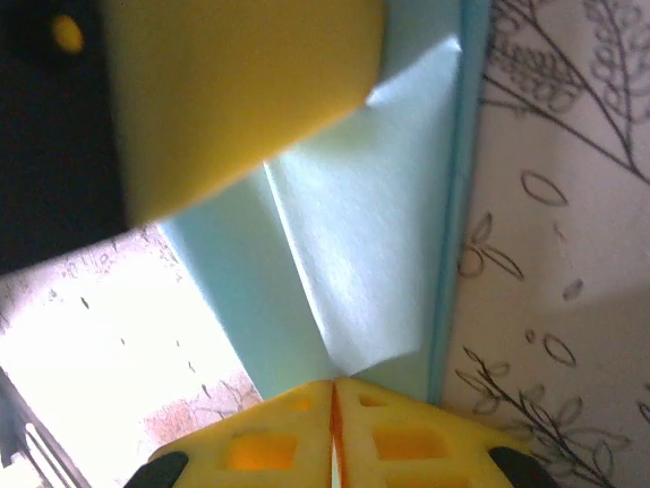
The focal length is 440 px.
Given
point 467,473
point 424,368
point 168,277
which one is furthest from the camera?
point 168,277

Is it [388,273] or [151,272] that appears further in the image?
[151,272]

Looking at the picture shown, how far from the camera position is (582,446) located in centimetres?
6.6

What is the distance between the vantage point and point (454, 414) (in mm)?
74

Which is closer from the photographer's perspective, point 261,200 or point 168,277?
point 261,200

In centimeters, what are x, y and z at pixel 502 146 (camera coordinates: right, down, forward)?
(2.4, -1.3, 5.9)

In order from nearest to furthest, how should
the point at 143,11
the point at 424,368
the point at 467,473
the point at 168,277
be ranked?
1. the point at 143,11
2. the point at 467,473
3. the point at 424,368
4. the point at 168,277

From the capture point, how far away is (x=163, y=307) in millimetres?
129

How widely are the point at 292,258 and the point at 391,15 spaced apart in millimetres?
48

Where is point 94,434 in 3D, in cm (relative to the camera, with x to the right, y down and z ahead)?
(-10.5, 8.6, 20.3)

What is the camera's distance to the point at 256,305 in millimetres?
102

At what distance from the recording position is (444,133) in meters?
0.06

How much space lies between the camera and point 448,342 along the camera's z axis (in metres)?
0.07

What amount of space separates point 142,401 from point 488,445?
0.13m

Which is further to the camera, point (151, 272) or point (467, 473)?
point (151, 272)

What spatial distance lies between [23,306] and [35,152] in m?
0.21

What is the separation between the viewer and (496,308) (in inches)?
2.64

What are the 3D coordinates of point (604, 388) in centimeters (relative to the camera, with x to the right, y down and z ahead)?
(3.9, 2.0, 6.1)

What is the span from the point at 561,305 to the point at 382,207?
30 millimetres

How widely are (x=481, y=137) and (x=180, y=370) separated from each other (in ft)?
0.37

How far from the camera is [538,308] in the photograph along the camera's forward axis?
6.3 centimetres

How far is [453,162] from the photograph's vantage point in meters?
0.06

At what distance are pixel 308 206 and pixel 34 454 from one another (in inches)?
12.28
